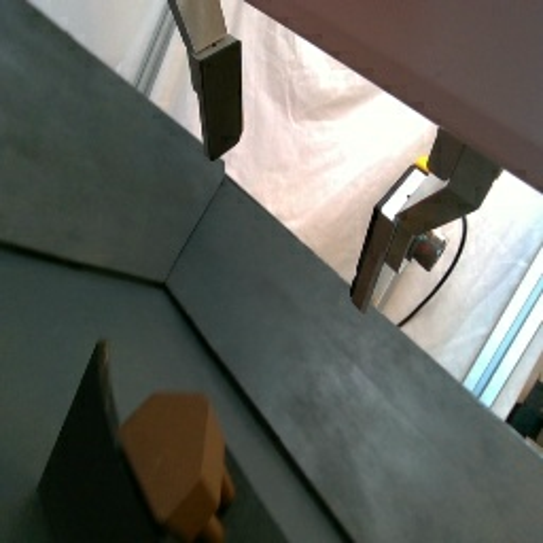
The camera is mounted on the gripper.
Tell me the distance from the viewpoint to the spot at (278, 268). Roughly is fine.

19 in

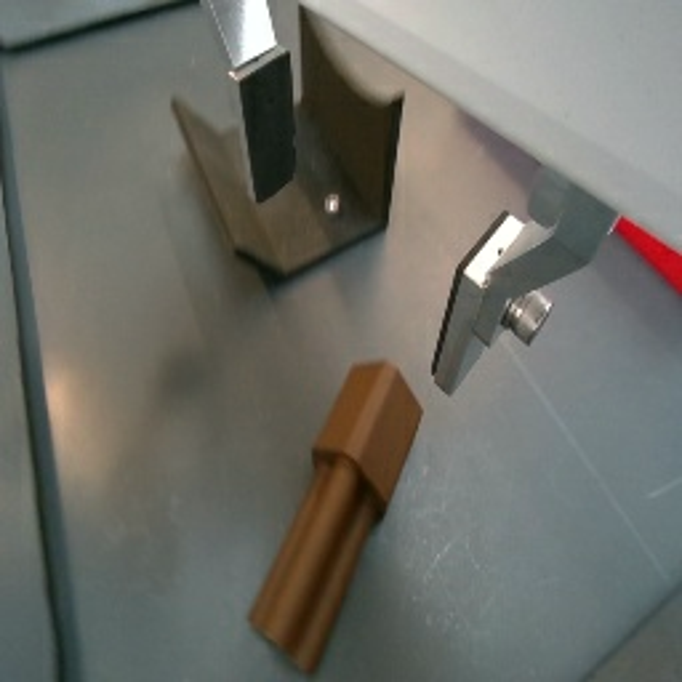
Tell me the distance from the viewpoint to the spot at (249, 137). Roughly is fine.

6 in

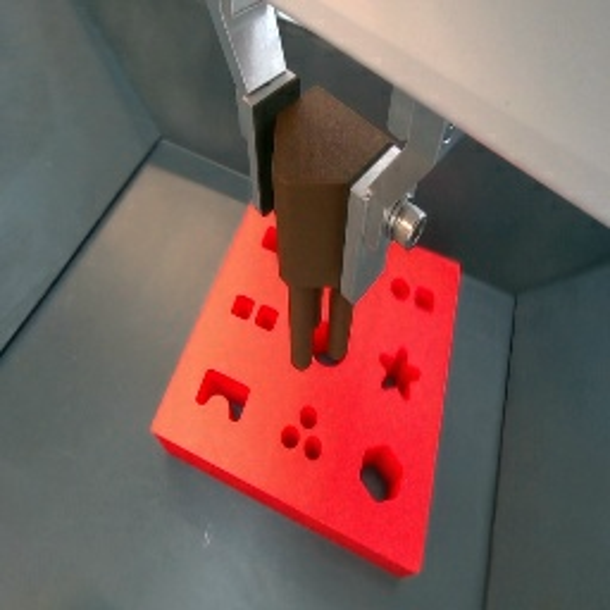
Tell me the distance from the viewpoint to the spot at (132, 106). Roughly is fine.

20 in

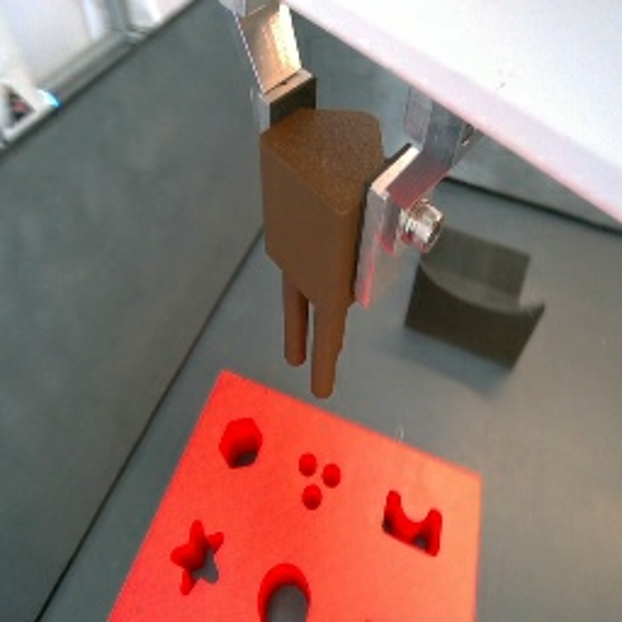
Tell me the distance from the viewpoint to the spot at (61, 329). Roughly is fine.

13 in

